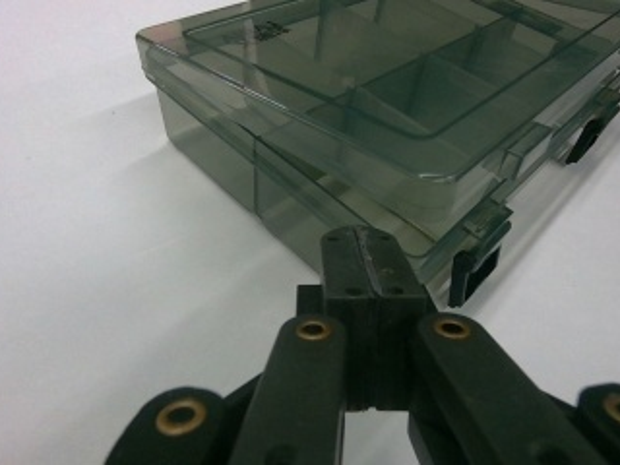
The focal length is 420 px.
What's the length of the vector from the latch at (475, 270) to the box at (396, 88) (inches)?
about 3.5 in
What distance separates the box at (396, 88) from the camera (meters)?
about 0.179 m
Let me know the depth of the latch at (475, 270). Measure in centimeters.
about 13.3 cm
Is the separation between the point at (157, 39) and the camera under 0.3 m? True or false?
true
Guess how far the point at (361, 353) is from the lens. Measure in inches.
about 2.9 in
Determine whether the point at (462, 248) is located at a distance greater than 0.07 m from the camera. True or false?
true
